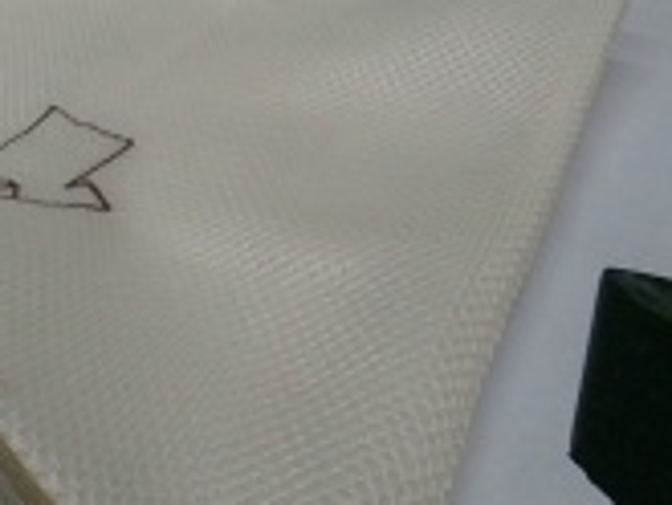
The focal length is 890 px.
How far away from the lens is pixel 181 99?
0.309 m

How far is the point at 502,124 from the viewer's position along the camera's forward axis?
312 millimetres

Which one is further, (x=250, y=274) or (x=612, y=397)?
(x=250, y=274)

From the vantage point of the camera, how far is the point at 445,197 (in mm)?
278

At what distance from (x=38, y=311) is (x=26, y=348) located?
1.3 centimetres

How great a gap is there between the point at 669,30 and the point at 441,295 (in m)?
0.198

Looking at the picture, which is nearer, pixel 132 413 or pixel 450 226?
pixel 132 413

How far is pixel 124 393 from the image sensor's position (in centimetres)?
20.8

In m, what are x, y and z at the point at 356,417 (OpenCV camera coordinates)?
(0.004, 0.038, 0.209)

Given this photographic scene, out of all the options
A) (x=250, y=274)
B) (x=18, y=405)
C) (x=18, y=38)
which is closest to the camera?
(x=18, y=405)

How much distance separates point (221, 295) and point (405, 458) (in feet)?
0.218

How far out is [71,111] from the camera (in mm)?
297

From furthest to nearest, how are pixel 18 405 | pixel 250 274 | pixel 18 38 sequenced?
pixel 18 38, pixel 250 274, pixel 18 405

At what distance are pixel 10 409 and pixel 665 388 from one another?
15.0 cm

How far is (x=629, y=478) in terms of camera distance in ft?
0.323

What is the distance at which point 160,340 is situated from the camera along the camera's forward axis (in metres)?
0.222

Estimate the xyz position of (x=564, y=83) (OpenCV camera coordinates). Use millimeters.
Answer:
(76, -58, 331)

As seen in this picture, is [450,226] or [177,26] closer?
[450,226]

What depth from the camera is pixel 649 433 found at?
0.095 metres

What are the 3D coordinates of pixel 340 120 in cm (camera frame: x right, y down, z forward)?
(0.0, -4.4, 30.6)

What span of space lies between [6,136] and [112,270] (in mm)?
80

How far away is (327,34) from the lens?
1.145ft

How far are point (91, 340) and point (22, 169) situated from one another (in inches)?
3.08
